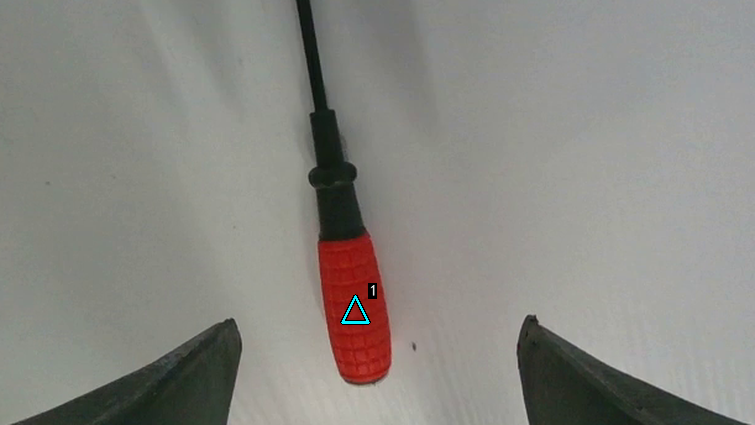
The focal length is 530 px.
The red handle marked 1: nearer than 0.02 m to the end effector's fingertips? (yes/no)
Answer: No.
